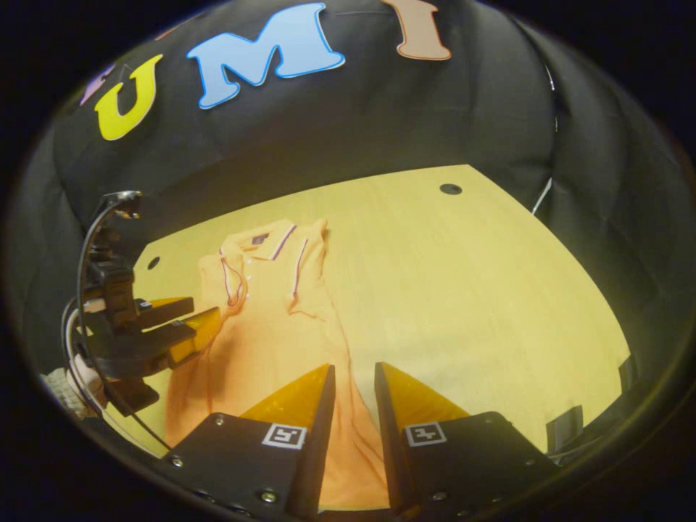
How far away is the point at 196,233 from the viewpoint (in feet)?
1.965

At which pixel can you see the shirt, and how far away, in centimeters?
[259, 326], 30.9 centimeters

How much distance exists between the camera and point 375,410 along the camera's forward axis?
0.653ft

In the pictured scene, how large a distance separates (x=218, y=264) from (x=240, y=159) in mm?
314

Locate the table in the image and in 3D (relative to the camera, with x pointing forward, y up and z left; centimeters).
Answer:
(469, 290), at (29.1, -4.6, -17.0)

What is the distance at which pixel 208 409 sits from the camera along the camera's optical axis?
19.9 centimetres

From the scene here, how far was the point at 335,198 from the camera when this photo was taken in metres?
0.549

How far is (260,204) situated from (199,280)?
0.316 metres

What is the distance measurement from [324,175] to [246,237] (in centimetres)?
27.8

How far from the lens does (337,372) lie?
9.40 inches

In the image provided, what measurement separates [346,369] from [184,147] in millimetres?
668

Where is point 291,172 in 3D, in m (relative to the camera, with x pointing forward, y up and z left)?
(0.565, 0.269, 0.151)

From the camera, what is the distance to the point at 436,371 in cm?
21.9

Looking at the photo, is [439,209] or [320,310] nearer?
[320,310]

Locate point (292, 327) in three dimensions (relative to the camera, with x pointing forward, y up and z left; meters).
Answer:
(0.299, -0.102, 0.076)

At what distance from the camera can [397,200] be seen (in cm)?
50.7

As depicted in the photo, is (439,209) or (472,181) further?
(472,181)

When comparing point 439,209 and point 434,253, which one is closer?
point 434,253

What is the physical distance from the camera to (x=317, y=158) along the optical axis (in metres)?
0.542
